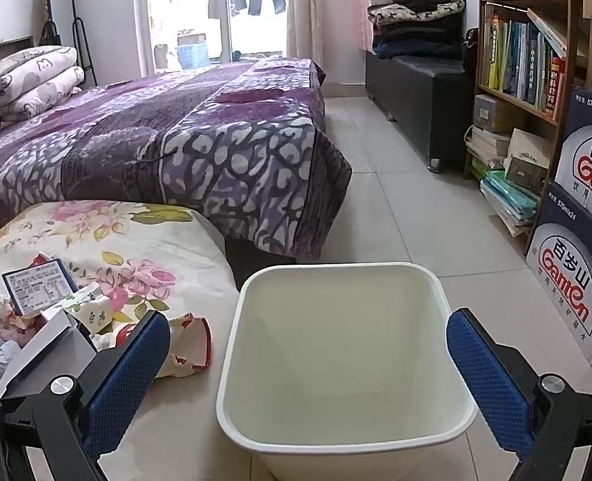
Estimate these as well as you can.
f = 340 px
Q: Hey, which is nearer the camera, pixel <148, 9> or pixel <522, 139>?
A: The closer one is pixel <522, 139>.
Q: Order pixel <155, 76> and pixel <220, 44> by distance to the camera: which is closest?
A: Pixel <155, 76>, by the look of it.
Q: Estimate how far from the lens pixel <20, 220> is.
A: 1.8 ft or so.
